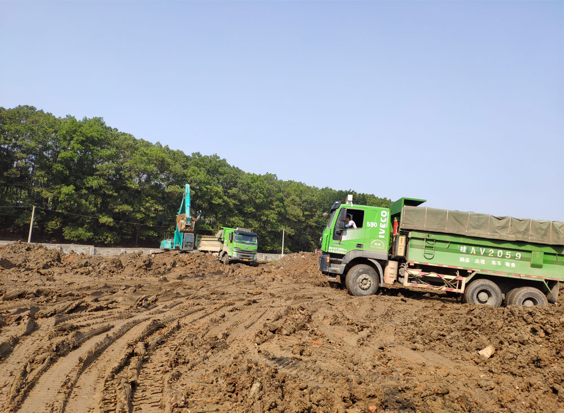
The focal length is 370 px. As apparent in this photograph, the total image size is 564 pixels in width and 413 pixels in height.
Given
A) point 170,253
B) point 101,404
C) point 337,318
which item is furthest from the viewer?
point 170,253

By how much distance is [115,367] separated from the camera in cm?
530

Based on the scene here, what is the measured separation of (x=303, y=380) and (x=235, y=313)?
5.07 m

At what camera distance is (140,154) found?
47406 millimetres

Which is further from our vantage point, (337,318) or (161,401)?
(337,318)

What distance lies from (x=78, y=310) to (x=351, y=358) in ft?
22.2

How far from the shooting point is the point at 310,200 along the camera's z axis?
68625 millimetres

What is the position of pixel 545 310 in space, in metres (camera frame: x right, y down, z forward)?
(5.88, 2.33, 8.30)

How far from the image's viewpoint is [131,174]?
144 feet

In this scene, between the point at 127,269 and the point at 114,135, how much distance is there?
116 ft

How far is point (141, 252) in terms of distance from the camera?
2280 centimetres

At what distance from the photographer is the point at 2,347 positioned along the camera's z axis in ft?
18.9

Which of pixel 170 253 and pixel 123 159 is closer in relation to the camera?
pixel 170 253

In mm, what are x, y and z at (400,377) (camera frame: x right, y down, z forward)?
(1688, 2445, 5309)

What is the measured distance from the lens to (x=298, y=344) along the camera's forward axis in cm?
672

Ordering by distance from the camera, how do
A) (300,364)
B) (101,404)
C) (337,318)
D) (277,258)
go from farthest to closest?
(277,258) > (337,318) > (300,364) > (101,404)

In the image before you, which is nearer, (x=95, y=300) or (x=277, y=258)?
(x=95, y=300)

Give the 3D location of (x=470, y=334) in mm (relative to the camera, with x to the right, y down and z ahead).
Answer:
(3784, 2570, 7477)

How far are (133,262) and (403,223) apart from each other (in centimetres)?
1506

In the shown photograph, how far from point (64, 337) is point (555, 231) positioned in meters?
13.2

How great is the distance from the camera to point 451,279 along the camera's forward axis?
1177 centimetres

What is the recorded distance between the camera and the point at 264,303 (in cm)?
1151

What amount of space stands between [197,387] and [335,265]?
339 inches
